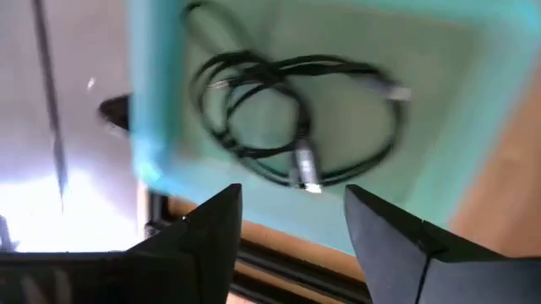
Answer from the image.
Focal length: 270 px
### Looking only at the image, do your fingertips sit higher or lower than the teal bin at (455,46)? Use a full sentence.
The fingertips are lower in the image.

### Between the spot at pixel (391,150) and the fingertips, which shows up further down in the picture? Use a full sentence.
The fingertips are further down in the picture.

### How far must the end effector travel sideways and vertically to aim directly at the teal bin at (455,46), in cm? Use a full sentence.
To point right at the teal bin, I need to shift 12.7 cm to the right and 6.2 cm up.

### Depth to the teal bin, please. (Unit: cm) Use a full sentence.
The teal bin appears at a camera distance of 20.3 cm.

